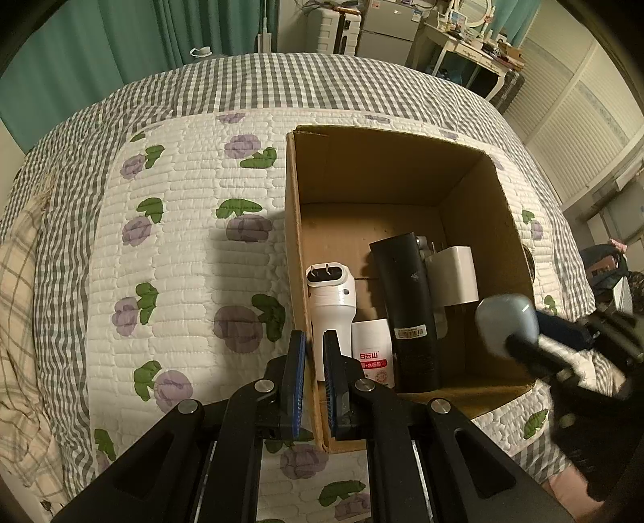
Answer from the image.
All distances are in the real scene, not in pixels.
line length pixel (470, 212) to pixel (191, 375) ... 0.31 m
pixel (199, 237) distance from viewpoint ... 0.23 m
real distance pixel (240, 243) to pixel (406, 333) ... 0.18 m
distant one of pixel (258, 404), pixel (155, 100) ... pixel (155, 100)
